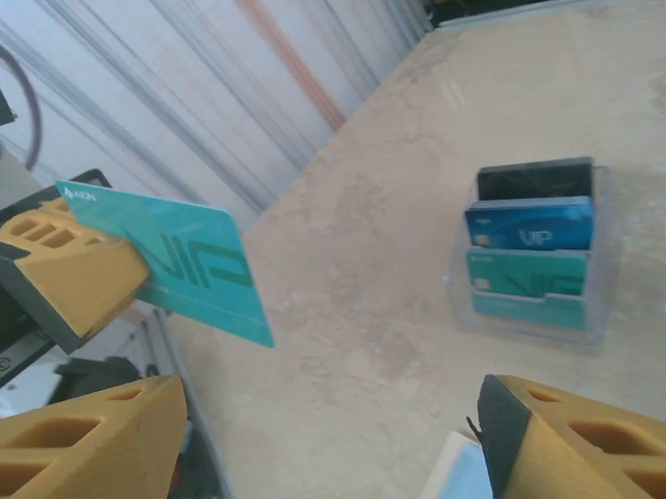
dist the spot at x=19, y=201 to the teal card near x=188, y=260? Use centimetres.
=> 10.5
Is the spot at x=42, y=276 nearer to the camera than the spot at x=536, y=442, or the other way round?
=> spot at x=536, y=442
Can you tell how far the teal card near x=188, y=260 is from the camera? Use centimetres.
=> 13.3
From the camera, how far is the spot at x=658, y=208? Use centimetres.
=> 31.4
